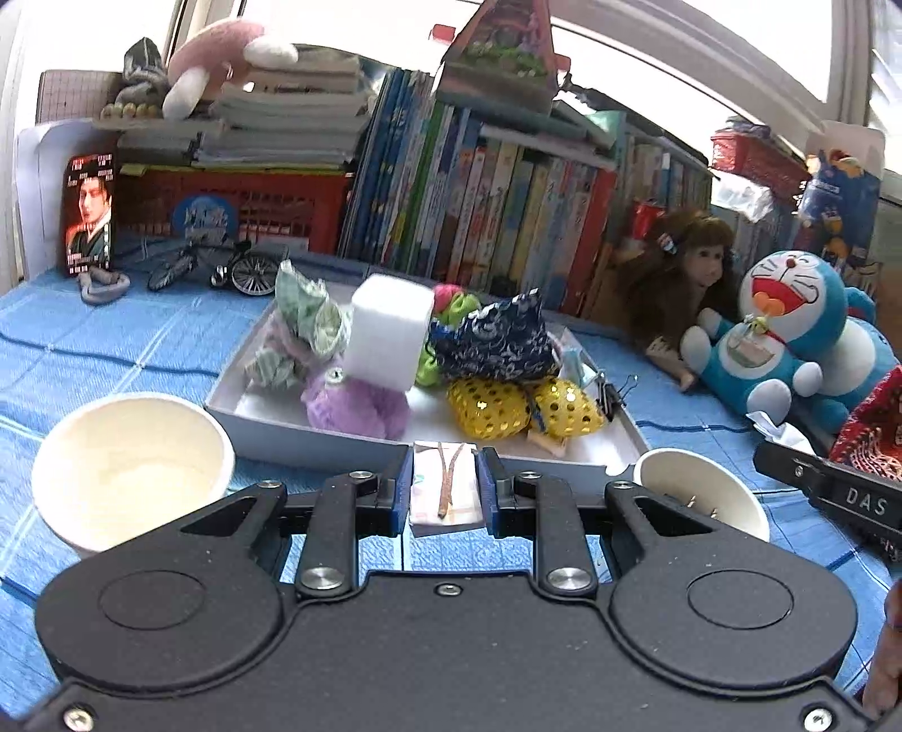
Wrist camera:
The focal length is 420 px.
The actual distance between the white foam cube near (389, 308) and the blue checked cloth near (170, 342) is close to 213 mm.
To fit around the white foam cube, the fingers should spread 47 mm.
Between the white foam cube and the blue checked cloth, the one lying at greater depth is the blue checked cloth.
